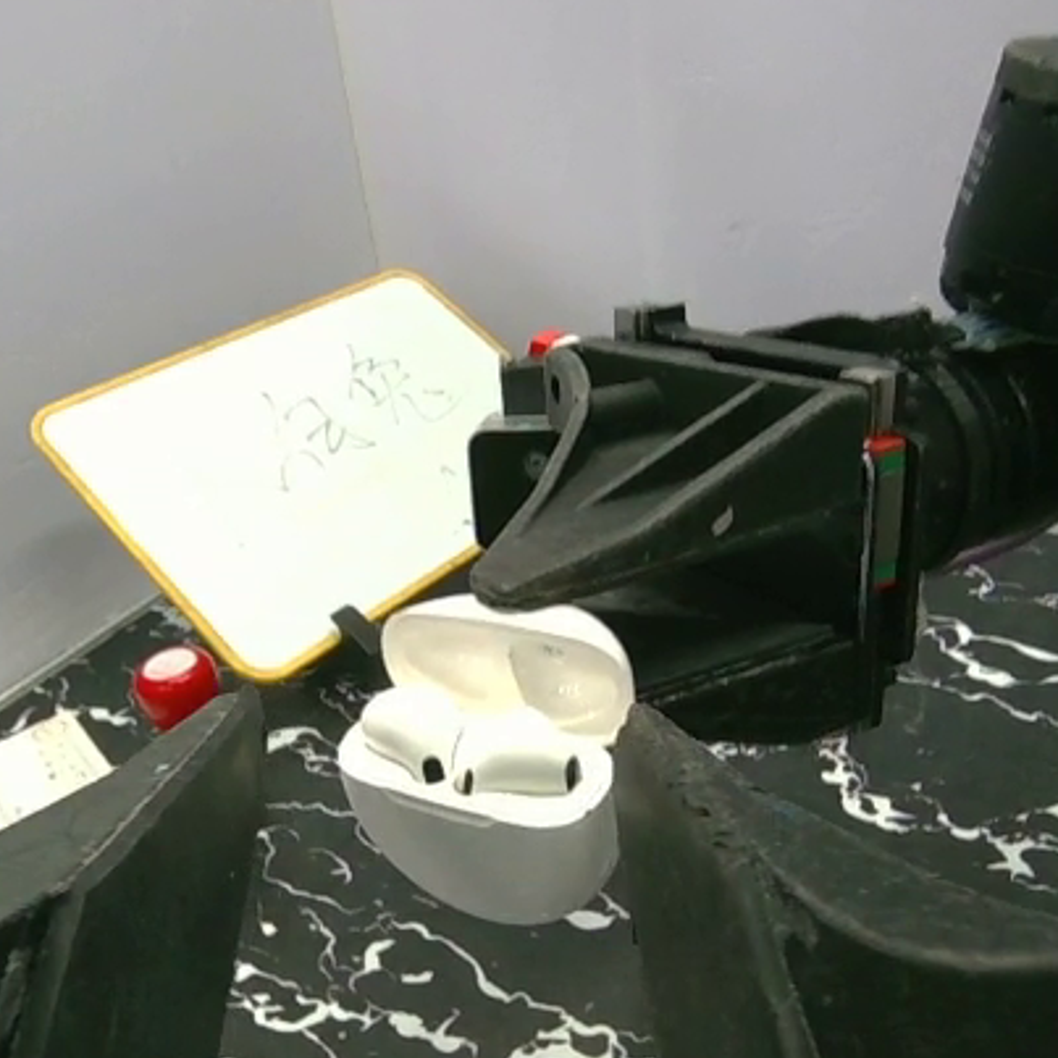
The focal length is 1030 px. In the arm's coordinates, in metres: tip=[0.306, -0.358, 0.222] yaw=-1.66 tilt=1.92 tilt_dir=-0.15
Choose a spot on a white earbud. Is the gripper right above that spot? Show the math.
White earbud: pixel (513, 752)
Spot straight below the gripper: (452, 827)
Error right in the picture: about 0.010 m
Error up in the picture: about 0.008 m
Picture right, in the arm's axes = (cos(yaw), sin(yaw)) = (cos(-1.66), sin(-1.66)) = (-0.089, -0.996)
Picture up, in the arm's axes = (-sin(yaw), cos(yaw)) = (0.996, -0.089)
Move = error right * picture right + error up * picture up = 0.010 * (-0.089, -0.996) + 0.008 * (0.996, -0.089) = (0.007, -0.011) m
Target = tip + move = (0.306, -0.358) + (0.007, -0.011) = (0.313, -0.369) m
Length of the move = sqrt(0.007^2 + (-0.011)^2) = 0.013 m
Lined up (within 0.02 m)? 0.013 < 0.02, so yes
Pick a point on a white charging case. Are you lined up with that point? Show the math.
White charging case: pixel (507, 857)
Spot straight below the gripper: (452, 827)
Error right in the picture: about 0.007 m
Error up in the picture: about -0.002 m
Picture right, in the arm's axes = (cos(yaw), sin(yaw)) = (cos(-1.66), sin(-1.66)) = (-0.089, -0.996)
Picture up, in the arm's axes = (-sin(yaw), cos(yaw)) = (0.996, -0.089)
Move = error right * picture right + error up * picture up = 0.007 * (-0.089, -0.996) + (-0.002) * (0.996, -0.089) = (-0.003, -0.007) m
Target = tip + move = (0.306, -0.358) + (-0.003, -0.007) = (0.303, -0.365) m
Length of the move = sqrt((-0.003)^2 + (-0.007)^2) = 0.008 m
Lined up (within 0.02 m)? 0.008 < 0.02, so yes
